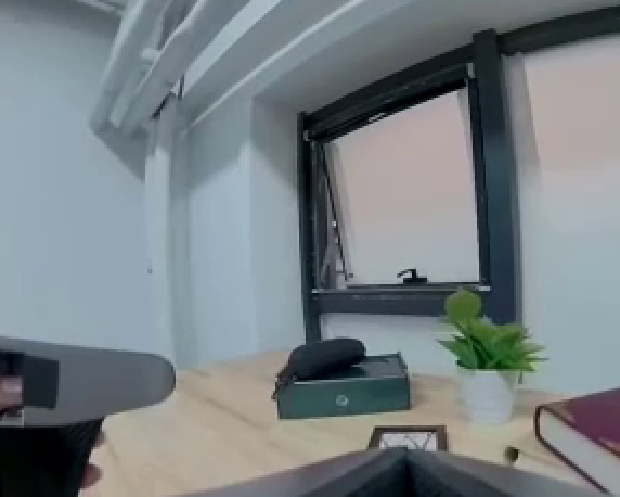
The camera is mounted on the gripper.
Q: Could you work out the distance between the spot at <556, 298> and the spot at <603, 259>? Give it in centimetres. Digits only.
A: 18.5
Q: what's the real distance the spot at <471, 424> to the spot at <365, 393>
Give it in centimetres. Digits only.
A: 19.1
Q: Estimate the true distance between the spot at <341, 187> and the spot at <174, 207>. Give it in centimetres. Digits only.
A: 94.5
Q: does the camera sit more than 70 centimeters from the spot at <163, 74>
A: yes
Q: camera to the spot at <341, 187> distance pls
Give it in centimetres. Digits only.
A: 154.7
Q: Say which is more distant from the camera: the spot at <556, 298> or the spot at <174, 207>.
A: spot at <174, 207>
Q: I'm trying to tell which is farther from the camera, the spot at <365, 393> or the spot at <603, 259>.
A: spot at <603, 259>
